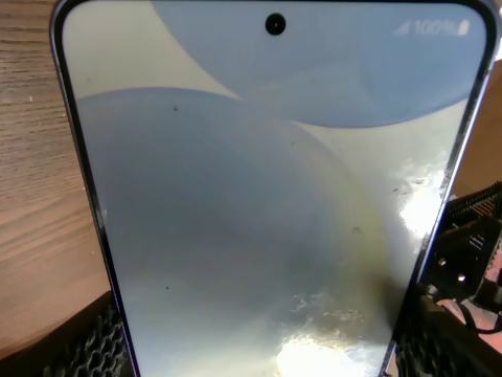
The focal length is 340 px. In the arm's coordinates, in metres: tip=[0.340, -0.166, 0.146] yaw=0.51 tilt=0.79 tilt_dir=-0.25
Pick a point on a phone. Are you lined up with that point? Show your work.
Phone: pixel (269, 199)
Where the gripper would land if it went straight down: (245, 309)
Error right in the image ~ 0.012 m
Error up in the image ~ 0.037 m
Image right, in the arm's axes = (cos(yaw), sin(yaw)) = (cos(0.51), sin(0.51)) = (0.873, 0.488)
Image up, in the arm's axes = (-sin(yaw), cos(yaw)) = (-0.488, 0.873)
Move = error right * image right + error up * image up = 0.012 * (0.873, 0.488) + 0.037 * (-0.488, 0.873) = (-0.008, 0.038) m
Goal = tip + move = (0.340, -0.166) + (-0.008, 0.038) = (0.332, -0.128) m
Length of the move = sqrt((-0.008)**2 + 0.038**2) = 0.039 m
Lined up (within 0.02 m)? 0.039 >= 0.02, so no
